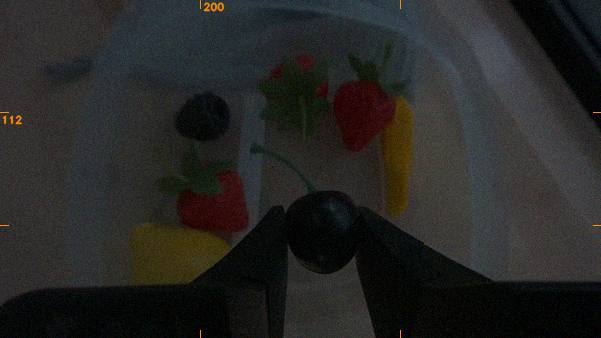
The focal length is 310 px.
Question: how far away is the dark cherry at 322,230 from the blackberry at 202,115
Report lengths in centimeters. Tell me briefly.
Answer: Straight line: 8.3 centimetres.

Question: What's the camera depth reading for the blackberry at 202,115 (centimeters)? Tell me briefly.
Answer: Maybe 14.0 centimetres.

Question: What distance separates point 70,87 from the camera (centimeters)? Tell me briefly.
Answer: Somewhere near 15.7 centimetres.

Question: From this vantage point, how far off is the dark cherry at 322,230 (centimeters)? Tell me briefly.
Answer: I'd estimate 9.1 centimetres.

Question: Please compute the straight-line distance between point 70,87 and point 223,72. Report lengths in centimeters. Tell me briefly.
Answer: Around 7.9 centimetres.

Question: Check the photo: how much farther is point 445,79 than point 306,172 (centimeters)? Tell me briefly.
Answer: 2.5 centimetres farther.

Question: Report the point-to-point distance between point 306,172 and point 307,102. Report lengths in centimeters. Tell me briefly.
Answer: ~4.3 centimetres

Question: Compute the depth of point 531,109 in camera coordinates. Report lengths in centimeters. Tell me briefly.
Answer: Roughly 19.8 centimetres.

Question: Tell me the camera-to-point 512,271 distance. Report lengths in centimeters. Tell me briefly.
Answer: The camera is 17.5 centimetres from point 512,271.

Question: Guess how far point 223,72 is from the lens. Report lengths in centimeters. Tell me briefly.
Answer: Somewhere near 16.6 centimetres.

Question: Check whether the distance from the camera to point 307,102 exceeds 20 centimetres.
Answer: no

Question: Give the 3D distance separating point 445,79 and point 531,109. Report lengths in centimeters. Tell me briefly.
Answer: About 6.4 centimetres, straight-line.

